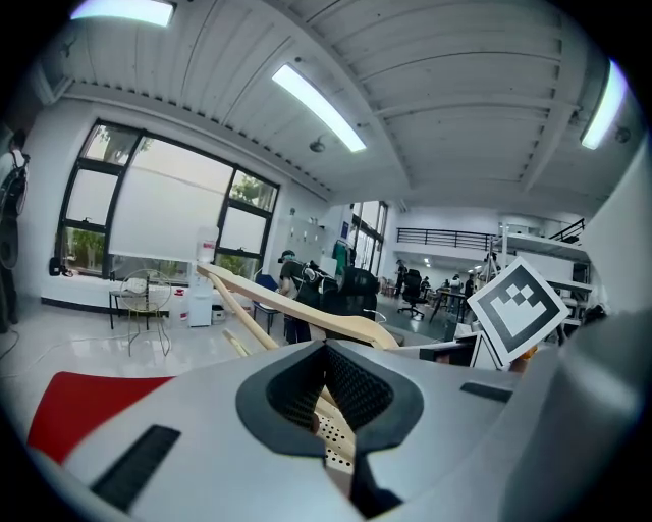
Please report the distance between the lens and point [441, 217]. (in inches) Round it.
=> 143 in, roughly.
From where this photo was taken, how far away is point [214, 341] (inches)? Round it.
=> Roughly 61 in.
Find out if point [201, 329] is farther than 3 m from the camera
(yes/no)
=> No.
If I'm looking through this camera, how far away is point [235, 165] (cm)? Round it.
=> That's 227 cm.
